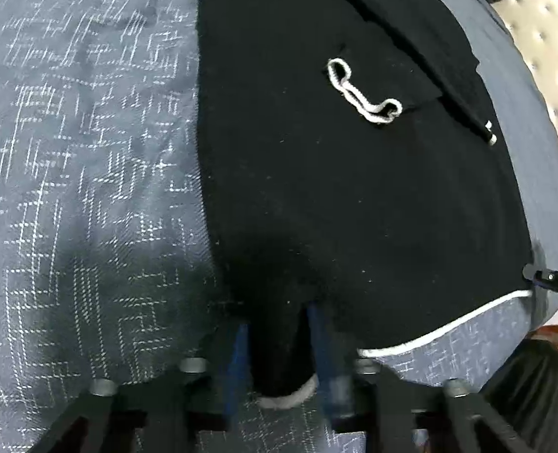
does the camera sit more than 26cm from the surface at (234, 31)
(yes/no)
no
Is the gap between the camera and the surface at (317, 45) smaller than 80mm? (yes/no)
no
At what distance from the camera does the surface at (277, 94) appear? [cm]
15.6
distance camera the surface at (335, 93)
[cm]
18.0
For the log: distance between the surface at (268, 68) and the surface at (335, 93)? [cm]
4.9
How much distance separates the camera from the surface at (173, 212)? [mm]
120
